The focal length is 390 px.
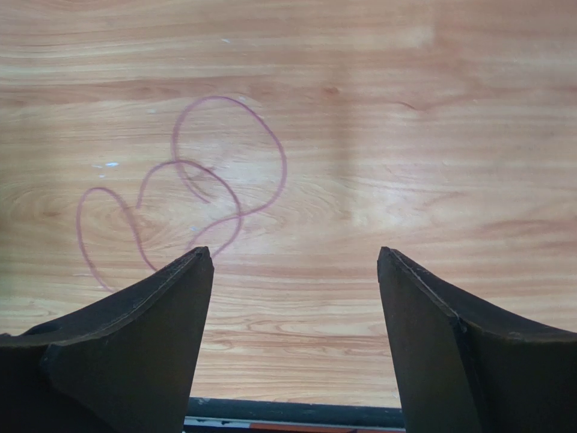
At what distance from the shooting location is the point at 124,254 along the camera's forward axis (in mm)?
320

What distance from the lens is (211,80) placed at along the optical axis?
0.903 ft

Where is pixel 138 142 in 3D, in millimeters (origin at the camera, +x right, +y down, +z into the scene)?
(-113, -56, 293)

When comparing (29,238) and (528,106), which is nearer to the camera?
(528,106)

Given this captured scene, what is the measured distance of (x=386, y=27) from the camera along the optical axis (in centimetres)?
25.3

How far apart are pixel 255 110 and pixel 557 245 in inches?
9.44

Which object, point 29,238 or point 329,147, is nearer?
point 329,147

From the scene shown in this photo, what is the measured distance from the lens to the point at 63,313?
1.122 ft

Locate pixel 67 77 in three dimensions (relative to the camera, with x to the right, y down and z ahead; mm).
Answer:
(-163, -103, 287)

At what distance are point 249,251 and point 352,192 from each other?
93 mm

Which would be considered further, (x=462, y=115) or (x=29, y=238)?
(x=29, y=238)

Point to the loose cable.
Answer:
(241,215)

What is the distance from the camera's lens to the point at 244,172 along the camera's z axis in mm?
290

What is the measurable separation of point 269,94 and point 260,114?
1.5 centimetres

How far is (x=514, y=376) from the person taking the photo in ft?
0.182

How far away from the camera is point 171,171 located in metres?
0.296

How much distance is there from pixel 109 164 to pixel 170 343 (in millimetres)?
236

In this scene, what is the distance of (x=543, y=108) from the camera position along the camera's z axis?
0.255m
